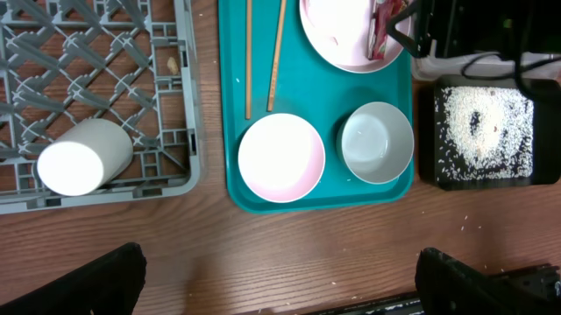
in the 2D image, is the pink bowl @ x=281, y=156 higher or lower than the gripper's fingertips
Higher
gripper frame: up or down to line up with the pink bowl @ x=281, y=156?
Down
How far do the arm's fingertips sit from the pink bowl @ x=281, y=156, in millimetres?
Approx. 319 millimetres
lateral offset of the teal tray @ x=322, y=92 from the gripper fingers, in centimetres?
Right: 6.3 centimetres
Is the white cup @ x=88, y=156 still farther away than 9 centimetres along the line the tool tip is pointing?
Yes
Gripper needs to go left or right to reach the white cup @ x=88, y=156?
Left
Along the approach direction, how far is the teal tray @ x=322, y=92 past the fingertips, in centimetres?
Approx. 37.1 centimetres
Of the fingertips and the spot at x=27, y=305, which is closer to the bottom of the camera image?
The spot at x=27, y=305
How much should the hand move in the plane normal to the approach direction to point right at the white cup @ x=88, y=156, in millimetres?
Left: 185 millimetres, down: 46 millimetres
